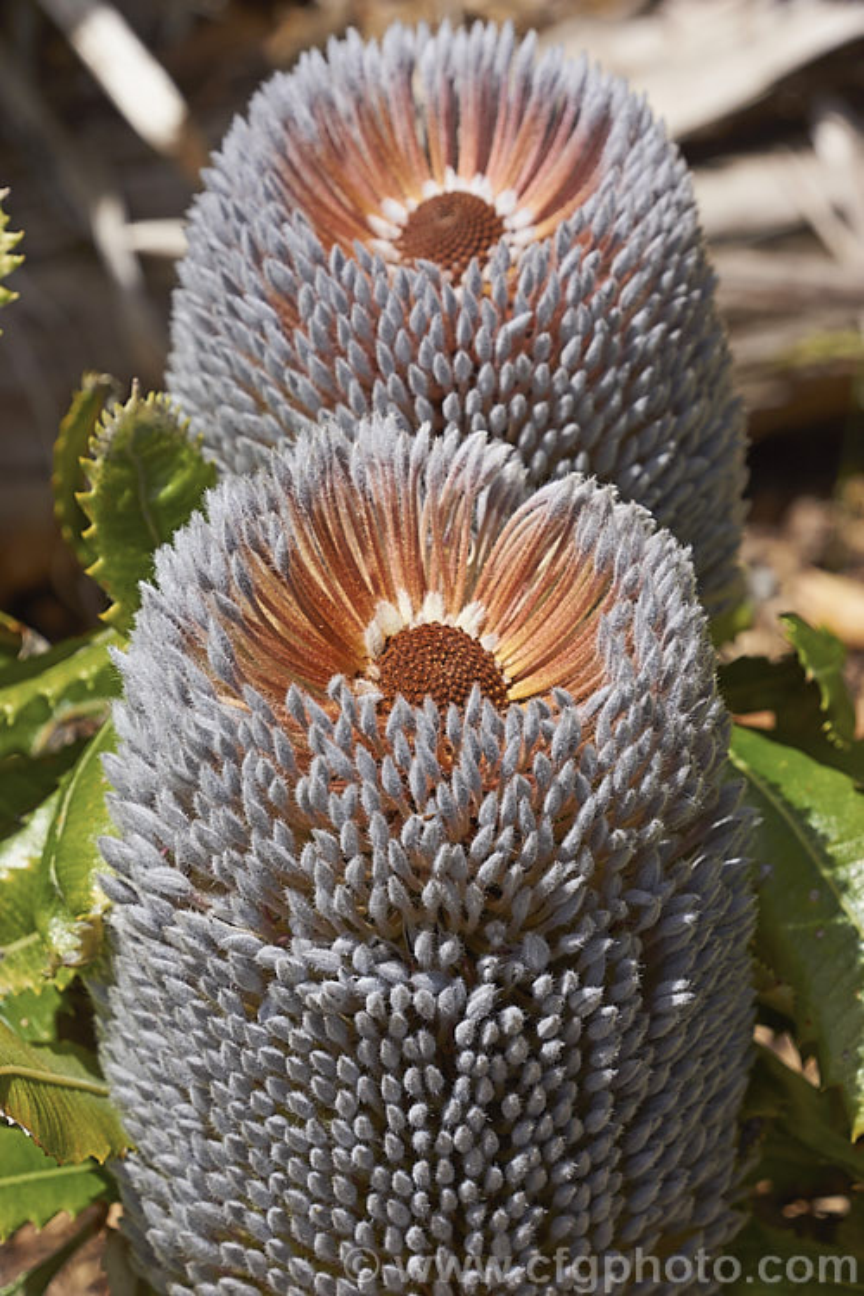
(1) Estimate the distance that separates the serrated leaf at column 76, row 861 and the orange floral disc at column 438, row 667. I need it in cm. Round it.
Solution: Estimated: 7 centimeters.
